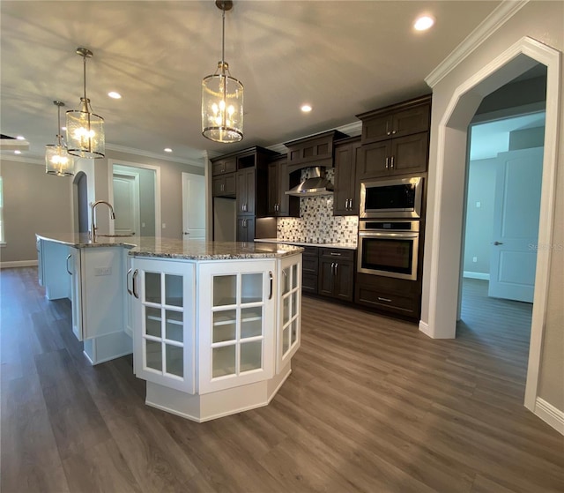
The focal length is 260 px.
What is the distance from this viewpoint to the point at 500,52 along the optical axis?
195cm

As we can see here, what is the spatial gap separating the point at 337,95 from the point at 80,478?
3857 mm

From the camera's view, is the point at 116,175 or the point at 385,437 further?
the point at 116,175

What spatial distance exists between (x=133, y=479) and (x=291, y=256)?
1.37 metres

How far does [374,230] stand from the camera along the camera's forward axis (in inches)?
134

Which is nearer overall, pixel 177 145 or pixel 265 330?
pixel 265 330

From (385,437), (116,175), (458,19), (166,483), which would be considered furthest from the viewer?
(116,175)

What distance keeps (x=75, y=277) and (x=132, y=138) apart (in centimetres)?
386

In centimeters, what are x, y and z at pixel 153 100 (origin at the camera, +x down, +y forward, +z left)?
(-189, 341, 166)

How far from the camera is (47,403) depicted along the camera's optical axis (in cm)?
168

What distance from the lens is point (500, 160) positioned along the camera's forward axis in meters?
4.32

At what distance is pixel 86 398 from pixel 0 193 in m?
7.58

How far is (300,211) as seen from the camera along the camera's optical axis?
503cm

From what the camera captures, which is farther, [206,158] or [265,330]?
[206,158]

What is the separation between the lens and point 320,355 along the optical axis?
7.77 feet

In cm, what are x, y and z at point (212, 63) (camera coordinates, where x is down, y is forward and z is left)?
(-180, 259, 68)

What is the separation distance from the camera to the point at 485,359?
7.70ft

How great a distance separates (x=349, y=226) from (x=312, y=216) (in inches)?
30.8

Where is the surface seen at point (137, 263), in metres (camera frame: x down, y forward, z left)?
(0.10, 1.58, 0.86)

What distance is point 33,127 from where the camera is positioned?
14.9 ft

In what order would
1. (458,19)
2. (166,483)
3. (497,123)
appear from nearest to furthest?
1. (166,483)
2. (458,19)
3. (497,123)

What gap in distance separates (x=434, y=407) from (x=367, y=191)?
2517 mm

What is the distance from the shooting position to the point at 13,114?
12.9ft
